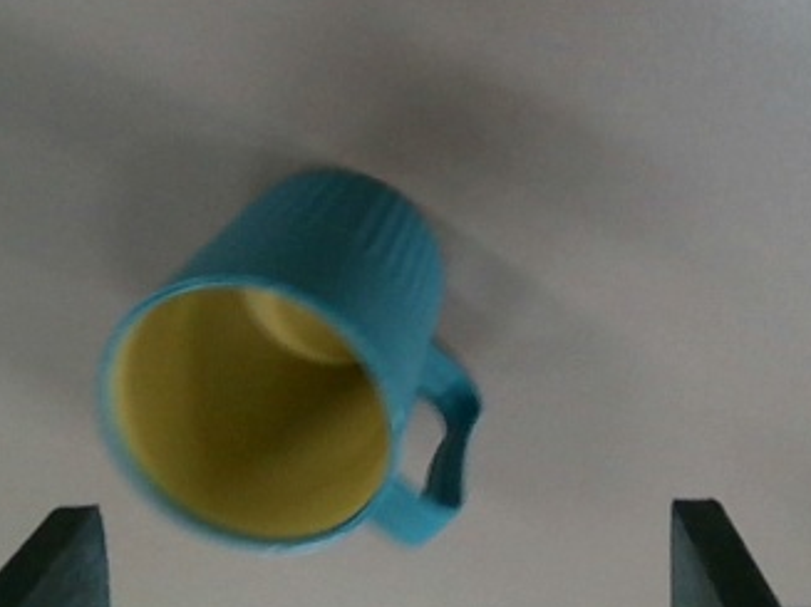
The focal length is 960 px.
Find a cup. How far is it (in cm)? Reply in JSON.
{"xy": [286, 365], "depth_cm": 33.6}
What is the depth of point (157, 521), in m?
0.383
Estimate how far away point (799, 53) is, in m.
0.292
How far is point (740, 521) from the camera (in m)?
0.345
